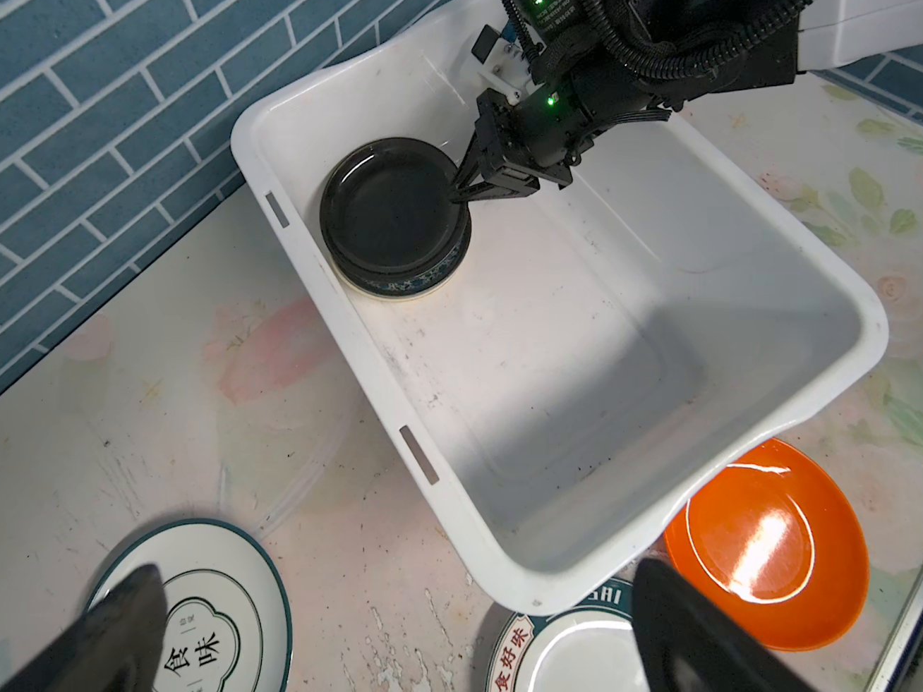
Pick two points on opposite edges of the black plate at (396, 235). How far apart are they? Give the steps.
Actual size ≈ 15.7 cm
Edge pixels: (371, 143), (417, 292)
Apparent size = √((417 - 371)² + (292 - 143)²) = 156 px
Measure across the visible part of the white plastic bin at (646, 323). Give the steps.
Actual size ≈ 40.9 cm
Edge pixels: (376, 48), (708, 479)
Apparent size = √((708 - 376)² + (479 - 48)²) = 544 px
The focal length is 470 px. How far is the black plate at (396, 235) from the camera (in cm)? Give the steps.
Depth = focal length · actual size / apparent size = 470 · 15.7 / 156 = 47.3 cm
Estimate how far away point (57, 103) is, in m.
0.383
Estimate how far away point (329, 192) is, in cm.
49.4
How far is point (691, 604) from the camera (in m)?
0.077
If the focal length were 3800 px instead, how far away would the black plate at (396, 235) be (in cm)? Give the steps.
Depth = focal length · actual size / apparent size = 3800 · 15.7 / 156 = 382.4 cm
